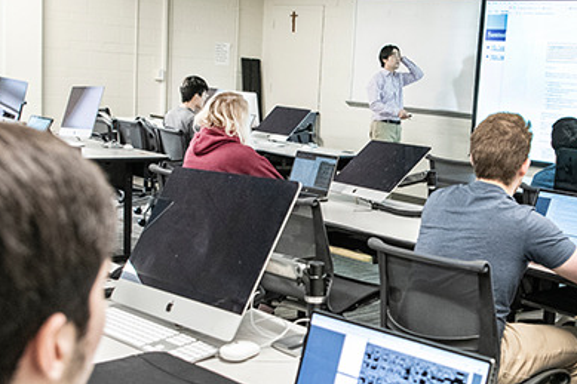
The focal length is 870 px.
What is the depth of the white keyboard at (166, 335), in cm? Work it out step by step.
Edge pixels: (107, 314), (214, 356)
Actual size ≈ 26.7 cm
Size in pixels = √((214 - 107)² + (356 - 314)²) = 115 px
Distance = focal length · actual size / size in pixels = 870 · 26.7 / 115 = 202.0 cm
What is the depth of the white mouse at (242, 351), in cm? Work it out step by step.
Edge pixels: (218, 356), (260, 347)
Actual size ≈ 9.6 cm
Size in pixels = √((260 - 218)² + (356 - 347)²) = 43 px
Distance = focal length · actual size / size in pixels = 870 · 9.6 / 43 = 194.2 cm
